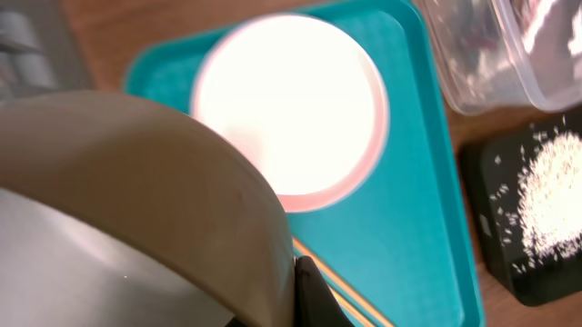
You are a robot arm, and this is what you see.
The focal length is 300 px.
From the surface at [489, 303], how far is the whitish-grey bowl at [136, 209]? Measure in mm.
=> The distance from the surface at [489, 303] to the whitish-grey bowl at [136, 209] is 427mm.
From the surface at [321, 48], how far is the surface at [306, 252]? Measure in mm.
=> The distance from the surface at [321, 48] to the surface at [306, 252] is 215mm.
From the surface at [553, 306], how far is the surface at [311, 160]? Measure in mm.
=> The distance from the surface at [553, 306] to the surface at [311, 160] is 350mm.
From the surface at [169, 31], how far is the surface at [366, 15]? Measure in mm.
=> The distance from the surface at [169, 31] to the surface at [366, 15] is 199mm.
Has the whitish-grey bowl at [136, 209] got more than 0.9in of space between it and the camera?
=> yes
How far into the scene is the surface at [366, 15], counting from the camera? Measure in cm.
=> The distance between the lens and the surface at [366, 15] is 30.1cm.
